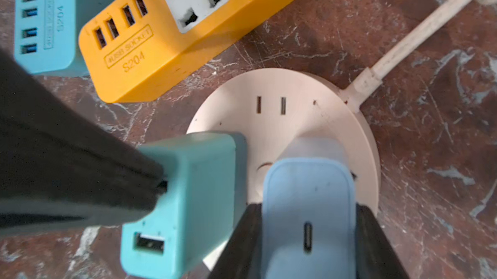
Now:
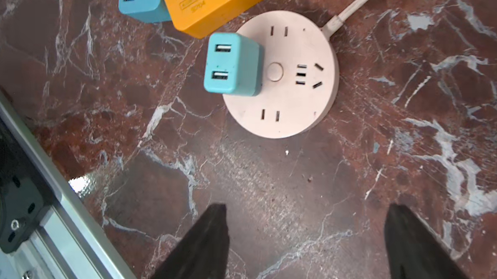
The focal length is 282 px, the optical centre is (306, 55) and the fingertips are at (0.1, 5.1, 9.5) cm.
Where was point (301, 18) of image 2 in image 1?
[309, 80]
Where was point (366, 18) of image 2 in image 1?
[415, 67]
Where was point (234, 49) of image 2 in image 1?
[175, 188]
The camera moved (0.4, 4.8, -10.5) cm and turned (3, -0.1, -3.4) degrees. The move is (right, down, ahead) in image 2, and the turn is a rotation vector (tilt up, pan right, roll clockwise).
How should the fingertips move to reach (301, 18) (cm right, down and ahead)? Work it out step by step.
In image 1: (309, 80)
Lens distortion: small
Corrected for the turn = (309, 80) rotated by (-3, 0.1, 3.4) degrees = (308, 95)
Shift in y = 95 - 18 = 77 px
Pixels from centre = 95 - 55 = 40 px
Depth = (focal length · move down - pixels from centre · move ahead) / shift = (282 · 4.8 - 40 · (-10.5)) / 77 = (1353.6 - (-420)) / 77 = 1773.6 / 77 = 23.0 cm
Right of the camera ≈ -0.3 cm
Down from the camera ≈ -2.8 cm
From the fingertips = (right, down, depth) - fingertips = (-0.3, -2.8, 23.0) - (0.1, 5.1, 9.5) = (-0.4, -7.9, 13.5) cm
Between the fingers? no
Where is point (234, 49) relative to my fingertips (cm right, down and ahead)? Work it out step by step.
In image 1: (175, 188)
Lens distortion: small
Corrected for the turn = (175, 188) rotated by (-3, 0.1, 3.4) degrees = (164, 198)
Shift in y = 198 - 49 = 149 px
Pixels from centre = 198 - 55 = 143 px
Depth = (focal length · move down - pixels from centre · move ahead) / shift = (282 · 4.8 - 143 · (-10.5)) / 149 = (1353.6 - (-1501.5)) / 149 = 2855.1 / 149 = 19.2 cm
Right of the camera = (x - centre x) · depth / focal length = (234 - 306) · 19.2 / 282 = -4.9 cm
Down from the camera = (y - centre y) · depth / focal length = (49 - 55) · 19.2 / 282 = -0.4 cm
From the fingertips = (right, down, depth) - fingertips = (-4.9, -0.4, 19.2) - (0.1, 5.1, 9.5) = (-5.0, -5.5, 9.7) cm
Between the fingers? no
